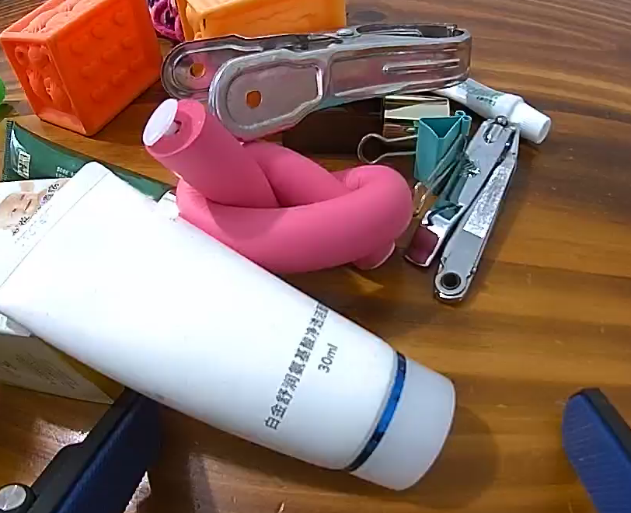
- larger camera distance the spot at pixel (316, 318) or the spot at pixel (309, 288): the spot at pixel (309, 288)
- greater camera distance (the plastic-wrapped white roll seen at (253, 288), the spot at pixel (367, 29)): not found
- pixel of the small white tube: (505, 103)
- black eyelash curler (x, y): not visible
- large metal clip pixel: (322, 75)
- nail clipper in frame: yes
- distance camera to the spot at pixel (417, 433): 8.6cm
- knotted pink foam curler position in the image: (290, 200)
